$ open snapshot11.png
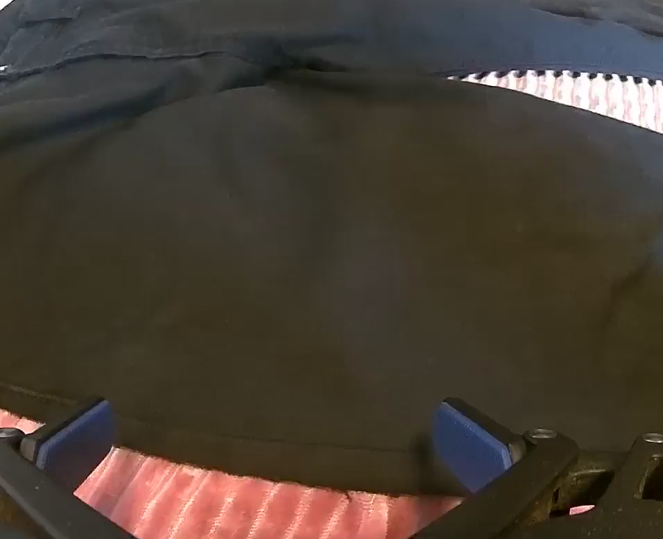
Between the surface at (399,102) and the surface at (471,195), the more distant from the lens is the surface at (399,102).
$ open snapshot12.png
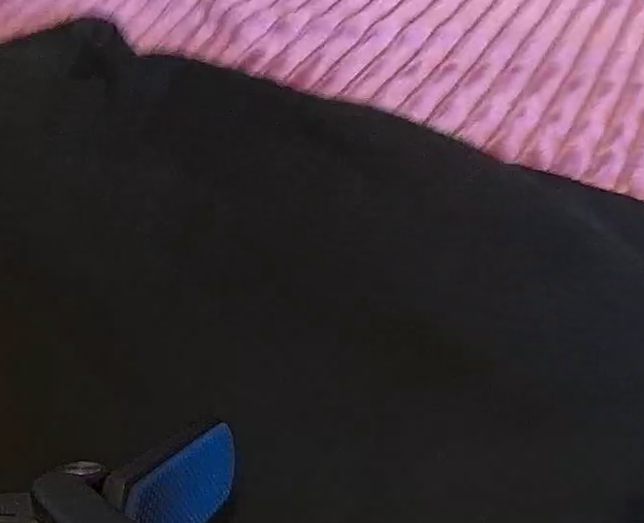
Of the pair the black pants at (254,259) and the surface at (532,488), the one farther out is the black pants at (254,259).
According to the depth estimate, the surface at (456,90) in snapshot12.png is 0.286 m from the camera.
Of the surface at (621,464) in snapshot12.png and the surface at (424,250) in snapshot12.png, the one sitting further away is the surface at (424,250) in snapshot12.png.
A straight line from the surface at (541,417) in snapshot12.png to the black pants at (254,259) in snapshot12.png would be 0.098 m long.
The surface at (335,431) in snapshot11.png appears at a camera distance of 0.181 m.
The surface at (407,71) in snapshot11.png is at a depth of 0.311 m.
